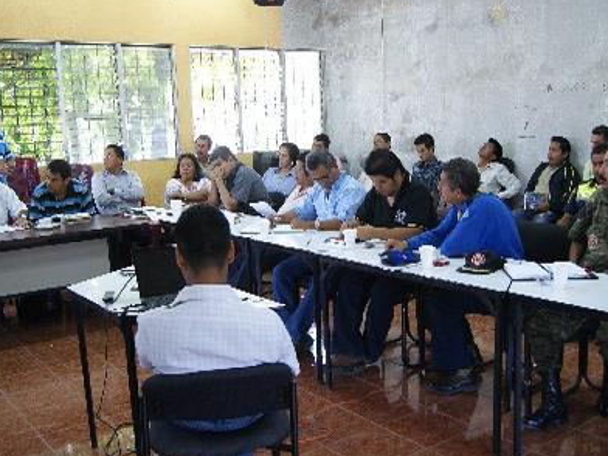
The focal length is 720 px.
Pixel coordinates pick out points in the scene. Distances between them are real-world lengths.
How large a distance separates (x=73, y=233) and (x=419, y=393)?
2755mm

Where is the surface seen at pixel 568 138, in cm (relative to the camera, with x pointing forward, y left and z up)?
(676, -254, 86)

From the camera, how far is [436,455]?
309cm

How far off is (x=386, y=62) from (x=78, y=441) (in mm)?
6586

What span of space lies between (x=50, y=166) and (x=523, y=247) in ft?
12.0

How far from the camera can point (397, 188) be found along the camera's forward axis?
4228mm

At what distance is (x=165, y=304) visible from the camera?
284 cm

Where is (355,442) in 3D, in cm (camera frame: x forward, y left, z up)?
(327, -24, -99)

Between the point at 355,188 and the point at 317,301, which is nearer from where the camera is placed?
the point at 317,301

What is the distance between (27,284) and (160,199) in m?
3.88

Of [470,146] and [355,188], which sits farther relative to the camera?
[470,146]

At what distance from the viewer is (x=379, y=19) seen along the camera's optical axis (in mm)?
8947

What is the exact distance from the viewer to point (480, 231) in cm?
359

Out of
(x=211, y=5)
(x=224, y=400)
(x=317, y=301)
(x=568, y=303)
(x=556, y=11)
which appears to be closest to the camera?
(x=224, y=400)

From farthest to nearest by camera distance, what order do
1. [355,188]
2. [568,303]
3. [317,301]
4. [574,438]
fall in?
[355,188] > [317,301] > [574,438] > [568,303]

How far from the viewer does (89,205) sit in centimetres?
596

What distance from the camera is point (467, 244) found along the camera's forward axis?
3615 millimetres

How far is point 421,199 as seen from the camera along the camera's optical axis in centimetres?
425

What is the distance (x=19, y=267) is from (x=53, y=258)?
241 mm

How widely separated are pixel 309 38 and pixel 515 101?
3.57 metres

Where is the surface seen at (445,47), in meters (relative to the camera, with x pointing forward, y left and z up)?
(8.02, -1.59, 2.02)

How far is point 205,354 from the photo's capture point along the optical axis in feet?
7.01

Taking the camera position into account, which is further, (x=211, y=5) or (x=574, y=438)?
(x=211, y=5)
